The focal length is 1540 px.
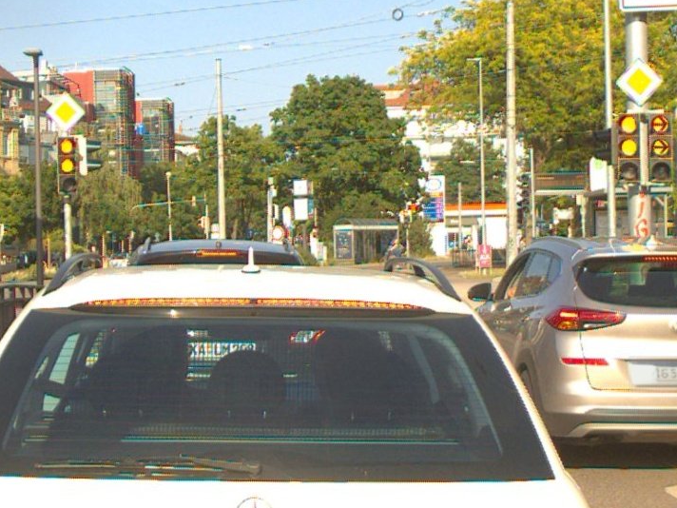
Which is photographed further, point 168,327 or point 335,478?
point 168,327

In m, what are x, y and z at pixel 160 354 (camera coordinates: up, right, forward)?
(-0.24, -0.46, 3.90)

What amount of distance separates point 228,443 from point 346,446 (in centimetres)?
35

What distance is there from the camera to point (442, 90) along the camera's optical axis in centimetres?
7075

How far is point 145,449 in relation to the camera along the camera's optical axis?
127 inches

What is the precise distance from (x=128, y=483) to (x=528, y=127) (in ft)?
217

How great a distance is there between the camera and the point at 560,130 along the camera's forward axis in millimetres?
73560

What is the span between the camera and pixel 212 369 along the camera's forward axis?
345 cm

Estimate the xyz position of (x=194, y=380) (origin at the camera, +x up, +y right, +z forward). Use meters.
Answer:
(-0.27, -0.33, 3.48)

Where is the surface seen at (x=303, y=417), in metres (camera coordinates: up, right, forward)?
(-0.36, -0.08, 3.52)

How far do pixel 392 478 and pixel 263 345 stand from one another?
439mm

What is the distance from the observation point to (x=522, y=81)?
69059 millimetres

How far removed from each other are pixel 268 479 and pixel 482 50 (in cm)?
6578

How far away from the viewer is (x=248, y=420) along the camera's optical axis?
3.38 metres

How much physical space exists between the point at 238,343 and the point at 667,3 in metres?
16.7

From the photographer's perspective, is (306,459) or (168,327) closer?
(306,459)

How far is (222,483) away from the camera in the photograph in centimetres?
328

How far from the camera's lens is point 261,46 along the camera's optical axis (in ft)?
191

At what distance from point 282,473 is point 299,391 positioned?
0.34m

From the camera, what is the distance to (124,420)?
3584 millimetres
